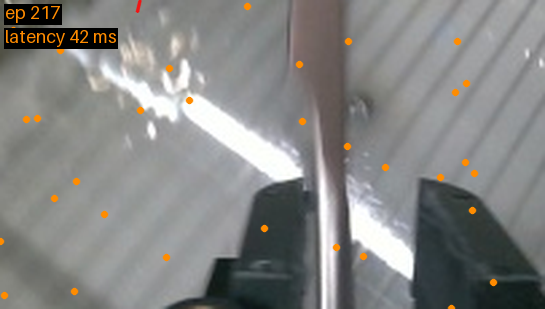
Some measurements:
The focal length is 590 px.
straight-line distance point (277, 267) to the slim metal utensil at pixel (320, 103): 4.4 inches
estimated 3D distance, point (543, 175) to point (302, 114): 3.0 inches
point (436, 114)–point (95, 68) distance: 4.2 inches
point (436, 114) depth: 7.1 inches
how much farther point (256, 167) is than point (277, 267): 3.9 inches
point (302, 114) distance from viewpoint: 7.1 inches
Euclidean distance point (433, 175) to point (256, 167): 2.1 inches
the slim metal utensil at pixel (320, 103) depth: 7.1 inches
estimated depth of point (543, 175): 6.8 inches
